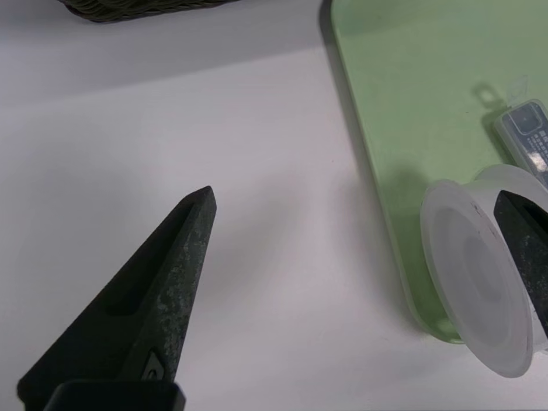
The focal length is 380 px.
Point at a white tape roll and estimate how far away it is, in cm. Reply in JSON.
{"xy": [472, 267], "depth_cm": 21.0}
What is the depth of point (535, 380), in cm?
24.8
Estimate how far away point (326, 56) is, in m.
0.273
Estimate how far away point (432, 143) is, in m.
0.267
